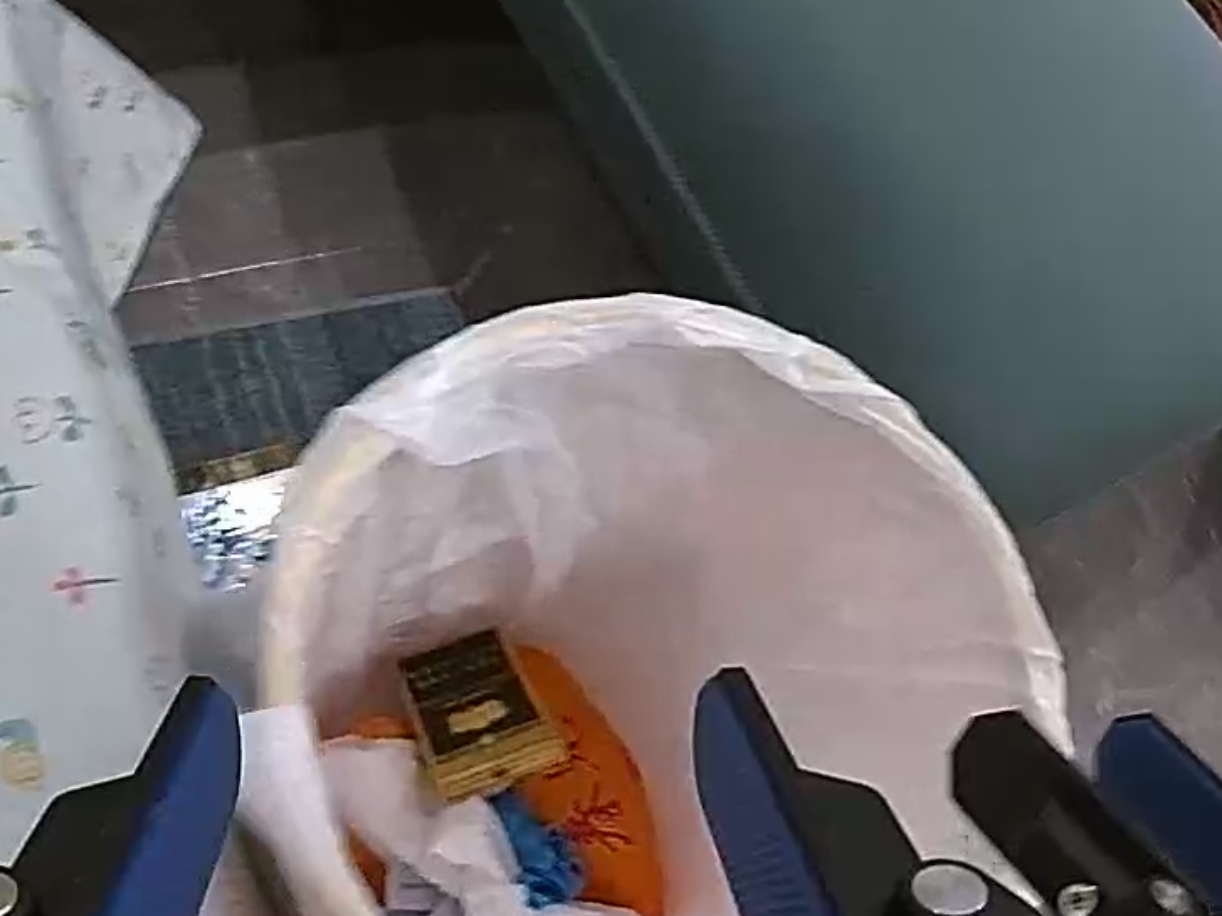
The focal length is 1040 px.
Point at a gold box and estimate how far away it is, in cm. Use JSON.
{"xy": [476, 700], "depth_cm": 43.7}
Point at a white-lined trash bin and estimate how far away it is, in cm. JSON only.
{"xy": [995, 538], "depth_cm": 31.0}
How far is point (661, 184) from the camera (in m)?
0.624
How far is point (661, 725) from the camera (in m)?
0.441
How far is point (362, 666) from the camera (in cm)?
42.1
